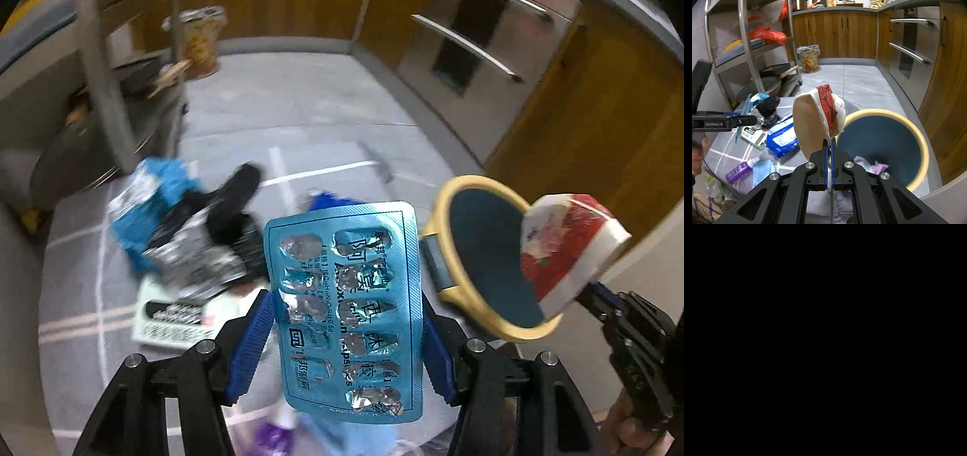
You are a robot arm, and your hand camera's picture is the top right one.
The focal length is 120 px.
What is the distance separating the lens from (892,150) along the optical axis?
0.357m

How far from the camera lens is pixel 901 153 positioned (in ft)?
1.030

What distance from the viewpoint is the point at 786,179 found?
0.227 feet

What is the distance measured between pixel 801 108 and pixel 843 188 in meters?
0.075

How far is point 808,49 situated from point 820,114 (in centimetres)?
120.3

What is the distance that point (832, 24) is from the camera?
1.103 meters

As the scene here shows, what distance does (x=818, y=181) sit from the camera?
0.066 m

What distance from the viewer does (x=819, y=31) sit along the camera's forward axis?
1176 millimetres

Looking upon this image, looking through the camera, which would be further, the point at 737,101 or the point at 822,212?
the point at 737,101

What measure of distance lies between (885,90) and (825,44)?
3.038 ft

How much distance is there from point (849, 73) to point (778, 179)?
1280 millimetres

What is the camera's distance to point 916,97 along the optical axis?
0.535m

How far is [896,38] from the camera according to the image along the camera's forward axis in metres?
0.680

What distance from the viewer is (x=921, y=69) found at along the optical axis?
0.443 m

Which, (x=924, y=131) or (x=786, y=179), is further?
(x=924, y=131)

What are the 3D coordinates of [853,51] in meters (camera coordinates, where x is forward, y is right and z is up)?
(1.312, 0.302, 0.770)

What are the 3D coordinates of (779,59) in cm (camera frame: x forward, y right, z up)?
(123.0, -61.6, 65.0)

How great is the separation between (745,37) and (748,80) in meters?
0.586

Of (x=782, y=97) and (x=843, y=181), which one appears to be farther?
(x=782, y=97)

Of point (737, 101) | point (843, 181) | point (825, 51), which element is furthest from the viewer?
point (825, 51)

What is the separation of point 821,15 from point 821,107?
147.5cm

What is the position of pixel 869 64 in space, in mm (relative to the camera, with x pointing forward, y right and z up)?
(1399, 530, 640)

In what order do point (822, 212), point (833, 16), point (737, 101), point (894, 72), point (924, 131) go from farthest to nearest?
point (833, 16), point (894, 72), point (737, 101), point (924, 131), point (822, 212)
